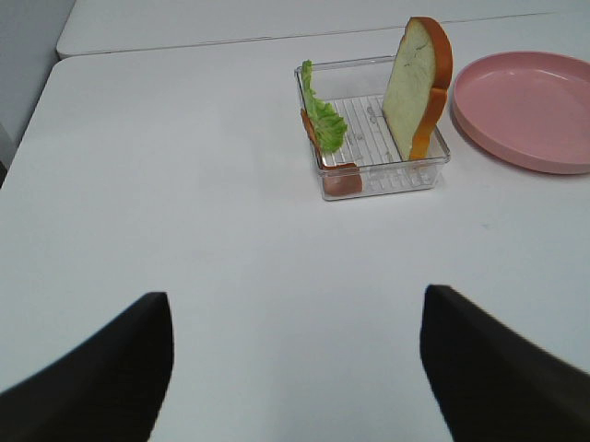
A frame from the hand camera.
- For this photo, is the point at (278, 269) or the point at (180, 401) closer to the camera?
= point at (180, 401)
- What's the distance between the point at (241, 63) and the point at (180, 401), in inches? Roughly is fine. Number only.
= 18
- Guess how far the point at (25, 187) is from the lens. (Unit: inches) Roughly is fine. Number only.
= 20
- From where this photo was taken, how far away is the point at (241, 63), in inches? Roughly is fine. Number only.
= 26
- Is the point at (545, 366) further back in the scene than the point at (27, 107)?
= No
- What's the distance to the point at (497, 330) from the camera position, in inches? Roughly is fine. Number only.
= 4
